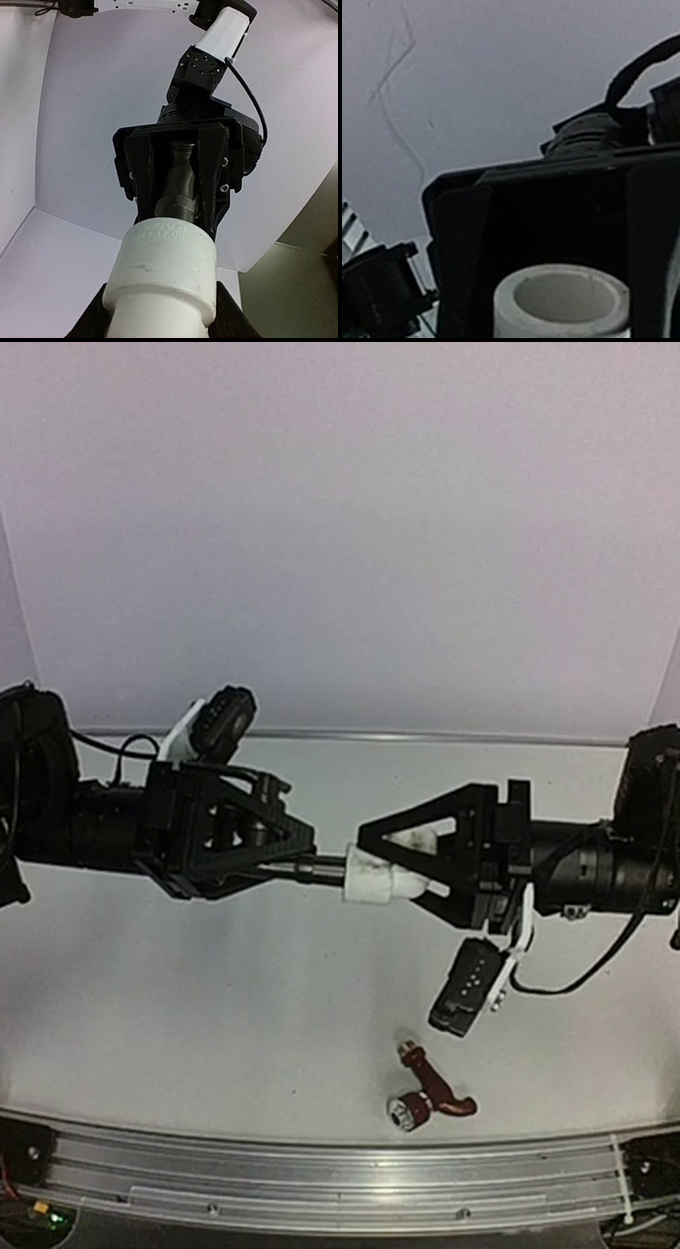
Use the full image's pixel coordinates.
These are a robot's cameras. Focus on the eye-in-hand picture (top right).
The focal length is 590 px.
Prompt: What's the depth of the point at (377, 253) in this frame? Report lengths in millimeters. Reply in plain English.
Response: Roughly 548 mm from the viewpoint.

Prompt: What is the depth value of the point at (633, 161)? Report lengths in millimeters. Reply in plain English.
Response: 165 mm from the camera.

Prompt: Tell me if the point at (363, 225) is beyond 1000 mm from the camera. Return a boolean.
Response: false

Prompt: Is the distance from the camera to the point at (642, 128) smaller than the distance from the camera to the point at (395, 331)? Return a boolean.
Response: true

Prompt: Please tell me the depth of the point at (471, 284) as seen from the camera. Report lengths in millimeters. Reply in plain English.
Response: The point at (471, 284) sits about 141 mm away.

